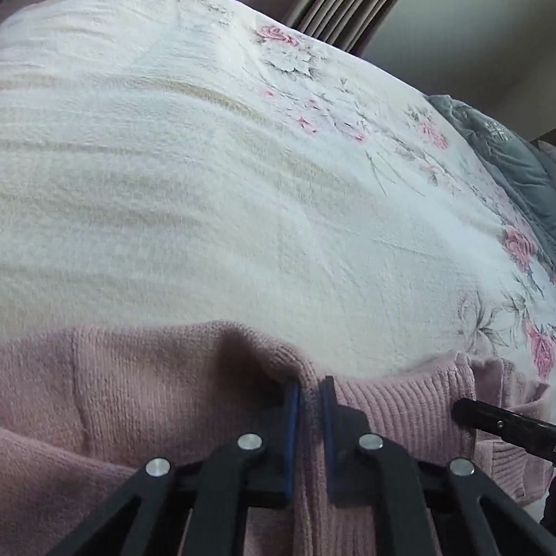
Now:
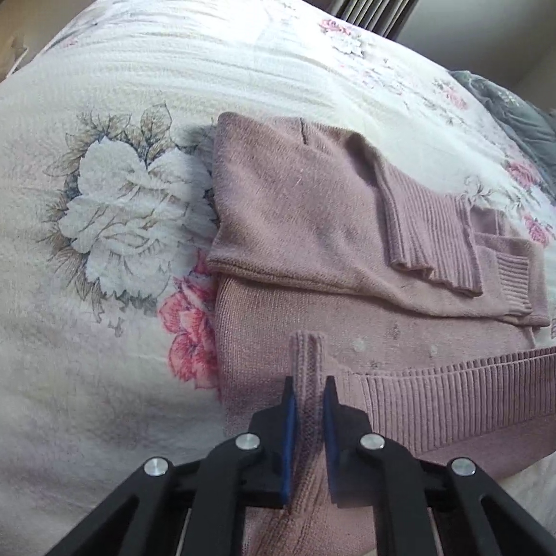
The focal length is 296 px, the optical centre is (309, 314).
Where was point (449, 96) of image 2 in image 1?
[427, 130]
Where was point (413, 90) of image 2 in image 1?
[381, 125]
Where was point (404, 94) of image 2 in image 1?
[367, 137]
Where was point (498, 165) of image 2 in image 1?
[495, 241]
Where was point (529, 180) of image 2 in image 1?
[528, 252]
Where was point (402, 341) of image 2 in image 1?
out of view
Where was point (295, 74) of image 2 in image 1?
[140, 135]
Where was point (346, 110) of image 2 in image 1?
[234, 214]
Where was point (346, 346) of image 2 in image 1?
out of view
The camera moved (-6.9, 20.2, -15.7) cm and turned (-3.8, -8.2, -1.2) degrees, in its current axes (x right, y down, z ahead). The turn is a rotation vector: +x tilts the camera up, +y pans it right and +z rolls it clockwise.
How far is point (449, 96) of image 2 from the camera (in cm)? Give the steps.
Same point in image 1: (427, 130)
Lens distortion: too large to triangulate
Depth ≈ 61.1 cm
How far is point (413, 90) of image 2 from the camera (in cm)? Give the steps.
Same point in image 1: (381, 125)
Lens distortion: too large to triangulate
Depth ≈ 53.2 cm
